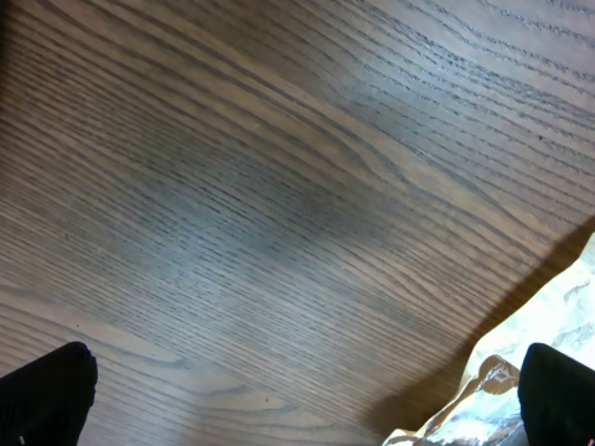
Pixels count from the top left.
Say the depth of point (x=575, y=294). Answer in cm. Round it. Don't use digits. Eighteen centimetres
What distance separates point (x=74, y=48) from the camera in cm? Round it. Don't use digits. Seventeen centimetres
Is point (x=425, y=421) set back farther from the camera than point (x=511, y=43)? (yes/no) Yes
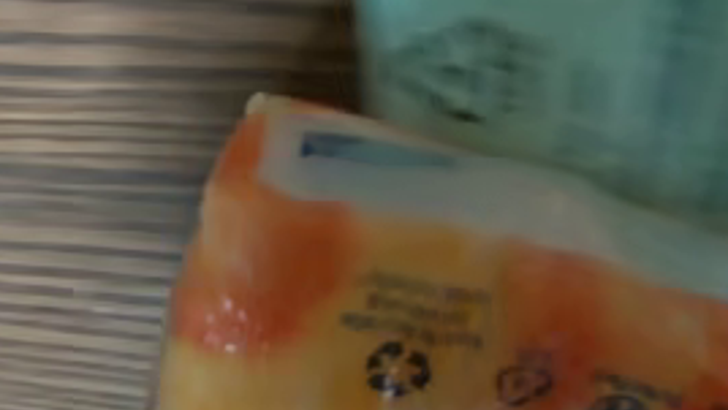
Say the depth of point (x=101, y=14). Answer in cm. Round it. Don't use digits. Eleven centimetres
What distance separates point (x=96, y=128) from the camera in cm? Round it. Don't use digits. Twelve centimetres
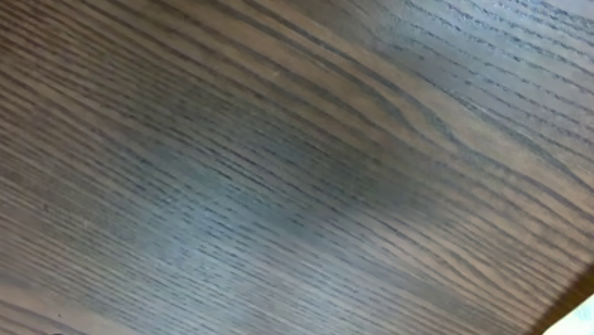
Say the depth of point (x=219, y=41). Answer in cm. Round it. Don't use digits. Eighteen centimetres
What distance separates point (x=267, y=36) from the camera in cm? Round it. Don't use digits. Eighteen centimetres
